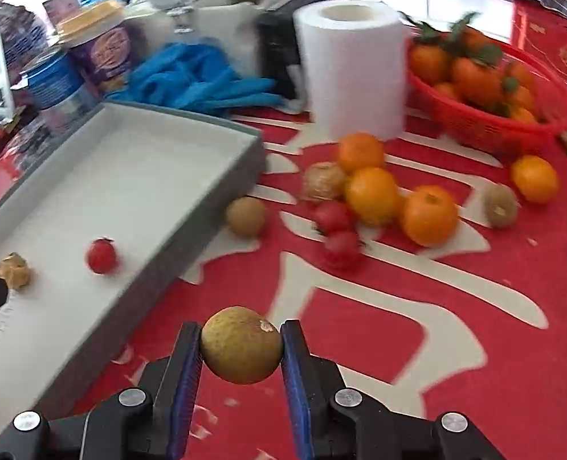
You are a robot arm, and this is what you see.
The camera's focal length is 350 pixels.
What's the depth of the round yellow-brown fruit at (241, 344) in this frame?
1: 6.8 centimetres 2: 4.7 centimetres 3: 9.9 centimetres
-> 3
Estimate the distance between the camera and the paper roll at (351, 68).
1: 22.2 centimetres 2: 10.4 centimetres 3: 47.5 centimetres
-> 1
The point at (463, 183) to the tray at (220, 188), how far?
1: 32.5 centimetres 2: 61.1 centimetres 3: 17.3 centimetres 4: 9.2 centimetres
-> 3
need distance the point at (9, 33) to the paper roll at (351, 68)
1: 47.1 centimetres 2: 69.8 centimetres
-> 1
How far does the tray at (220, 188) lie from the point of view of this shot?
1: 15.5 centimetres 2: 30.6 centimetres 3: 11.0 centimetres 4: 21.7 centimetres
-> 4
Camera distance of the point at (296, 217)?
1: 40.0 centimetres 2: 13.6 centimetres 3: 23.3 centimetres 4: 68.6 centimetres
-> 3
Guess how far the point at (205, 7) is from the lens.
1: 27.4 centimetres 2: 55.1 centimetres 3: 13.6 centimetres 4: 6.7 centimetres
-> 1
